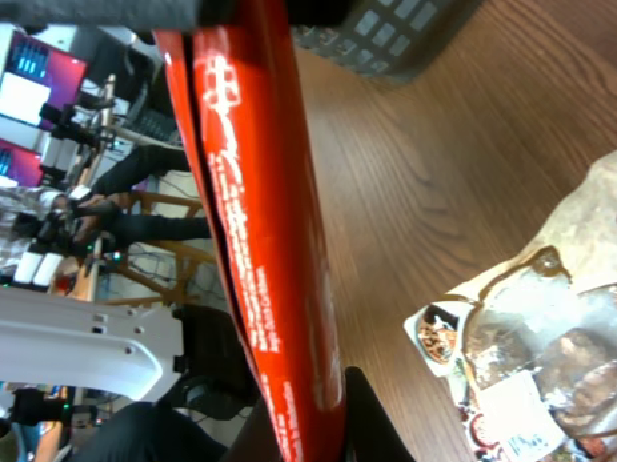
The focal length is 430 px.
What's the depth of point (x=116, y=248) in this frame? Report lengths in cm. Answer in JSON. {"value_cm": 178.0}
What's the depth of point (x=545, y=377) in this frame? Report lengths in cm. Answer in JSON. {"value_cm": 25.8}
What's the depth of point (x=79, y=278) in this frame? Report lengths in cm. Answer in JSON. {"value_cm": 176.1}
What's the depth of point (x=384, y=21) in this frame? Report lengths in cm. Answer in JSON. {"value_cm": 39.6}
